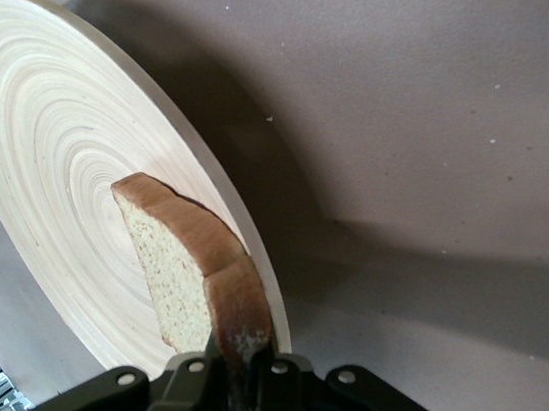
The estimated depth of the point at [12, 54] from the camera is 0.210 m.
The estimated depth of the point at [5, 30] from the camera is 0.193 m.
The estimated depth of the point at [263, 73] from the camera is 0.162 m.
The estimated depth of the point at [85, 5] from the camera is 0.210 m.
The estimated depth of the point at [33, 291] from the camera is 0.558 m.
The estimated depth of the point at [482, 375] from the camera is 0.166 m.
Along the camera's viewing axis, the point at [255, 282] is 0.134 m out.
